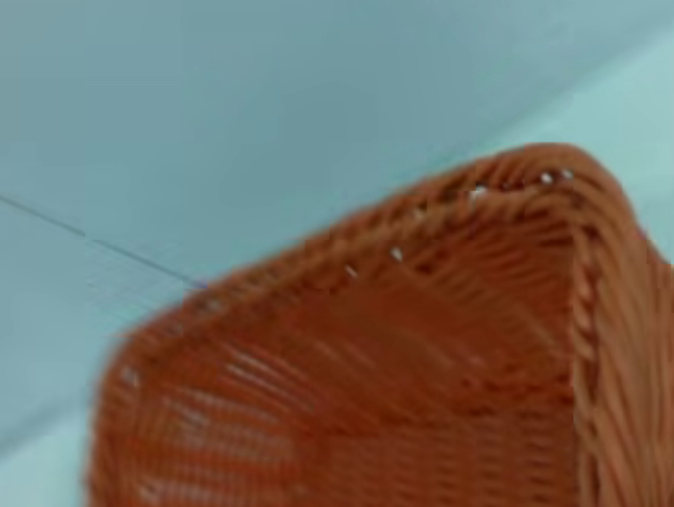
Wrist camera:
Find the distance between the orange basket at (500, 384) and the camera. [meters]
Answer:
approximately 0.383 m
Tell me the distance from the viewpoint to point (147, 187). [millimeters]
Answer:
approximately 485 mm
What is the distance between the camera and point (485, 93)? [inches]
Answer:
approximately 17.6 in
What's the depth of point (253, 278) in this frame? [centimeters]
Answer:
approximately 37.0 cm
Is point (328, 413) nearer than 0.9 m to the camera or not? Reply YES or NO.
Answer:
YES
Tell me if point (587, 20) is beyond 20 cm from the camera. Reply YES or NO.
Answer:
YES
